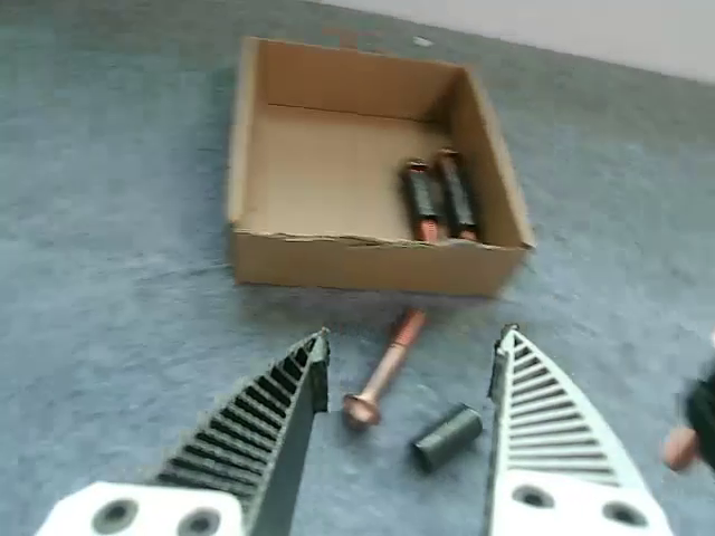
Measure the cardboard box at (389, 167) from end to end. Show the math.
True size ~ 15.1 cm
Endpoints: (231, 159), (513, 175)
Size in pixels = sqrt((513 - 231)**2 + (175 - 159)**2) = 282 px
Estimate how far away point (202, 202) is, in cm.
29.9
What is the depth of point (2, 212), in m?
0.274
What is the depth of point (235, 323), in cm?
25.8
